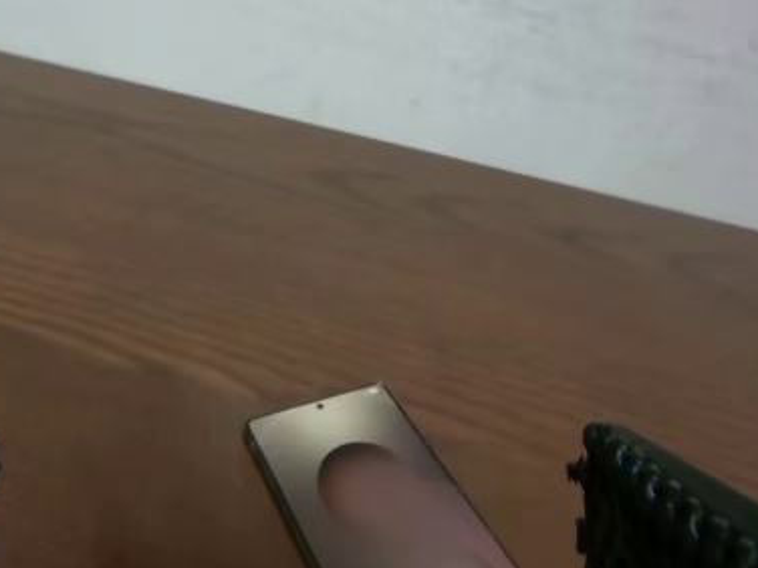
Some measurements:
<question>Report the distance the phone near (396, 508) lies ahead of the fingertips along the gripper's heading. (Unit: millimeters)</question>
<answer>131 mm.</answer>
<question>Sideways adjustment for the phone near (396, 508) in millimeters?</question>
<answer>Right by 42 mm.</answer>
<question>vertical offset, wrist-cam image, gripper line to the phone near (396, 508)
(Unit: millimeters)</question>
<answer>Down by 163 mm.</answer>
